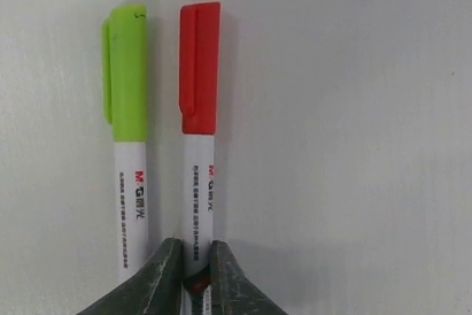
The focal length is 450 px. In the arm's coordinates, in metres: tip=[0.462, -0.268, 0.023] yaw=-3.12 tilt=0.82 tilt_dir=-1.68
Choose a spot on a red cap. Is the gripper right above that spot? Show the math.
Red cap: at (200, 73)
Where the gripper would land: (217, 250)
Error right in the picture ≈ -0.007 m
Error up in the picture ≈ 0.057 m
Picture right, in the arm's axes = (cos(yaw), sin(yaw)) = (cos(-3.12), sin(-3.12)) = (-1.000, -0.022)
Picture up, in the arm's axes = (-sin(yaw), cos(yaw)) = (0.022, -1.000)
Move = error right × picture right + error up × picture up = -0.007 × (-1.000, -0.022) + 0.057 × (0.022, -1.000) = (0.008, -0.057) m
Goal = tip + move = (0.462, -0.268) + (0.008, -0.057) = (0.470, -0.325) m
Length of the move = √(0.008² + (-0.057)²) = 0.058 m
Lined up (within 0.02 m)? 0.058 ≥ 0.02, so no
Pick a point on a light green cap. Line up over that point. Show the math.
Light green cap: at (129, 78)
Where the gripper would land: (217, 250)
Error right in the picture ≈ -0.028 m
Error up in the picture ≈ 0.056 m
Picture right, in the arm's axes = (cos(yaw), sin(yaw)) = (cos(-3.12), sin(-3.12)) = (-1.000, -0.022)
Picture up, in the arm's axes = (-sin(yaw), cos(yaw)) = (0.022, -1.000)
Move = error right × picture right + error up × picture up = -0.028 × (-1.000, -0.022) + 0.056 × (0.022, -1.000) = (0.029, -0.055) m
Goal = tip + move = (0.462, -0.268) + (0.029, -0.055) = (0.491, -0.323) m
Length of the move = √(0.029² + (-0.055)²) = 0.062 m
Already lined up (within 0.02 m)? 0.062 ≥ 0.02, so no
